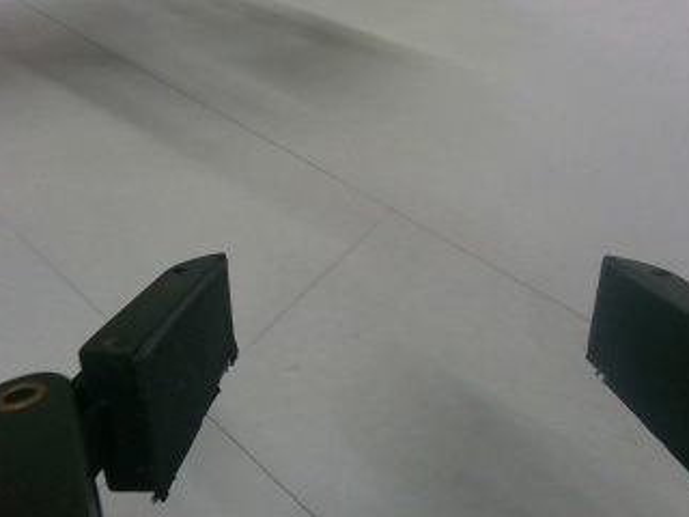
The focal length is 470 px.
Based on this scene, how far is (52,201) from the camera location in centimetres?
18.1

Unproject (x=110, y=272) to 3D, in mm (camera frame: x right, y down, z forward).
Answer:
(-78, 5, 159)

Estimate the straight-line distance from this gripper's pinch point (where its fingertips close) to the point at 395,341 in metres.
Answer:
0.034

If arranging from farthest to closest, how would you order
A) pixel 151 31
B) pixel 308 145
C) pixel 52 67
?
pixel 151 31 → pixel 52 67 → pixel 308 145

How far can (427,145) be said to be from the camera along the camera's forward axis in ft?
0.639

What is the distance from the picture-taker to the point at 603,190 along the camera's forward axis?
0.176 m

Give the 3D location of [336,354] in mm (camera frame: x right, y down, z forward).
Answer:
(-2, 28, 138)

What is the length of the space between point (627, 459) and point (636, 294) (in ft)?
0.221

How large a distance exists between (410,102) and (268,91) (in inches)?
2.63

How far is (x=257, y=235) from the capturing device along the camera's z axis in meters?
0.167

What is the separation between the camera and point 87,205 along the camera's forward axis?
0.179 metres

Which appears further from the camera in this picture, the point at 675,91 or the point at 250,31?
the point at 250,31

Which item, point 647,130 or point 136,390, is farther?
point 647,130

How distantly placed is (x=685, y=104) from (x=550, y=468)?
0.189 metres

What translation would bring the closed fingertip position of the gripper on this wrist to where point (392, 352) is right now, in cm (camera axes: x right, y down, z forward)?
(0.0, 2.1, 2.6)

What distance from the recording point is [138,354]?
6.7cm

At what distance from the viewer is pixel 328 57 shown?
0.239 metres

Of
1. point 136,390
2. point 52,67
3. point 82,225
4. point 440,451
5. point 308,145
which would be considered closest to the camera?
point 136,390

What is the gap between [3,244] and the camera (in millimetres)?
168

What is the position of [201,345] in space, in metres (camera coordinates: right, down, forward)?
(-0.026, 0.016, 0.086)

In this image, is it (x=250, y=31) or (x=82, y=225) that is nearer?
(x=82, y=225)

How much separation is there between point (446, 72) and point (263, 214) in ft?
0.404

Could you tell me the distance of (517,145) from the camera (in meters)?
0.193

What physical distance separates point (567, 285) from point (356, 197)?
81 millimetres

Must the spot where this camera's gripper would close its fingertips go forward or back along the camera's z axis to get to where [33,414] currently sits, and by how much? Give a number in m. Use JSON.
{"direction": "back", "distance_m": 0.050}

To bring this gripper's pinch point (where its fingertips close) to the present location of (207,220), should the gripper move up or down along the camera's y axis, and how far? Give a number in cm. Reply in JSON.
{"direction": "up", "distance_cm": 2.0}
